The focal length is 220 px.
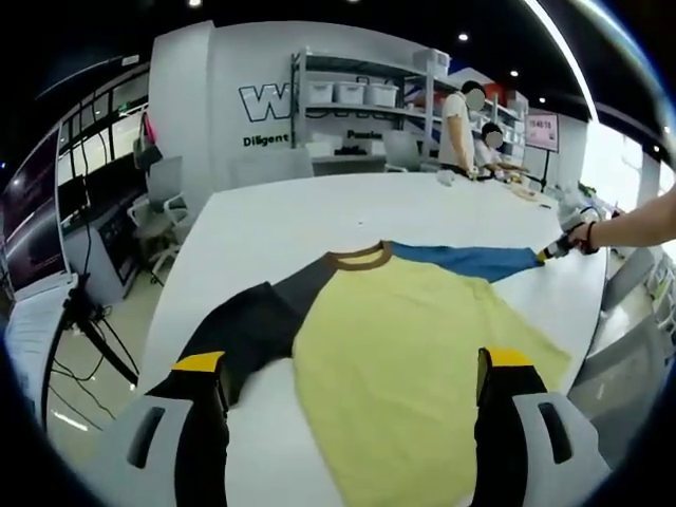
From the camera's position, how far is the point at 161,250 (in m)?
1.635

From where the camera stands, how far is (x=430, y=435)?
157 mm

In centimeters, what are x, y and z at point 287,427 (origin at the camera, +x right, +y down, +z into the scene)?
(-5.6, 17.7, 17.3)

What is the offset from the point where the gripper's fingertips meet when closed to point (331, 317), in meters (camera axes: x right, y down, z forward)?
(-0.014, 0.039, 0.181)

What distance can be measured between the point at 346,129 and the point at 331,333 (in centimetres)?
285.0

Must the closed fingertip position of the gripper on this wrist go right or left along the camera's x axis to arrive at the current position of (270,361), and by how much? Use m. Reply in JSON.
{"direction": "left", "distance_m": 0.086}

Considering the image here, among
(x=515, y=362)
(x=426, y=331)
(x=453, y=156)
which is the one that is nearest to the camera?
(x=515, y=362)

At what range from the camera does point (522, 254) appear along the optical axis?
0.455 meters

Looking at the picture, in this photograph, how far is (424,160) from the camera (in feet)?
8.038

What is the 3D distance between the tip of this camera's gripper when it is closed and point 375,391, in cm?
13.6

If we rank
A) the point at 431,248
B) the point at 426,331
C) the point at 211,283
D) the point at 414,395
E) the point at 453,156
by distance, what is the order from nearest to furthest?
1. the point at 414,395
2. the point at 426,331
3. the point at 211,283
4. the point at 431,248
5. the point at 453,156

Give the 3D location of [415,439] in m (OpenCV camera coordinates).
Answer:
(0.072, 0.185, 0.156)

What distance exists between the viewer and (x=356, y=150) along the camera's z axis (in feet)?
7.337

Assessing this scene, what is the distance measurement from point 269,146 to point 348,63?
1324 millimetres

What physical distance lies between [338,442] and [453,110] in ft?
6.222

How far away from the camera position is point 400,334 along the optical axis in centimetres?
27.8

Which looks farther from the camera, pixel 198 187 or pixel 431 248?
pixel 198 187

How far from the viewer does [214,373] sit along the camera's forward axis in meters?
0.075

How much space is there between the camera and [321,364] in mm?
239

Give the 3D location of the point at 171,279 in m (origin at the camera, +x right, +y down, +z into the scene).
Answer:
(-0.357, 0.054, 0.365)

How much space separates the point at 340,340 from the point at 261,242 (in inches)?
12.77

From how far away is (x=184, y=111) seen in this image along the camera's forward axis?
59.35 inches

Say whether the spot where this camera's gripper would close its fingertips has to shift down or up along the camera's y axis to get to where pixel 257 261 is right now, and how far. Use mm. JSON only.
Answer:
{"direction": "up", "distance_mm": 34}

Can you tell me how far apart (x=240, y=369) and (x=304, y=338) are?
0.305 ft

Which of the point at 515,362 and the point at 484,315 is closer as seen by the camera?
the point at 515,362

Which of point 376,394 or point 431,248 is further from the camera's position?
point 431,248

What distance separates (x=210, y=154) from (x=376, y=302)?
2533 mm
